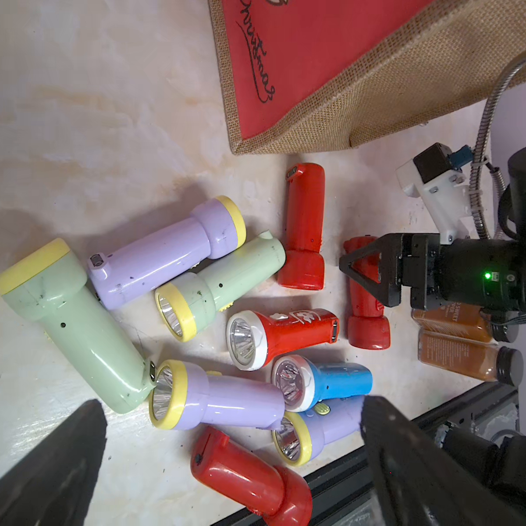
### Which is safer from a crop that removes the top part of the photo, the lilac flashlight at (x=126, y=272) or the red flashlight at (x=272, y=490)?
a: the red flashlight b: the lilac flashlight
a

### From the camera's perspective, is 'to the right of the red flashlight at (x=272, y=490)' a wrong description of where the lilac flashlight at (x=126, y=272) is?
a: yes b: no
a

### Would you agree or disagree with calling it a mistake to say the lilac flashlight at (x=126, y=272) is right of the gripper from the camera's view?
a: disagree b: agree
b

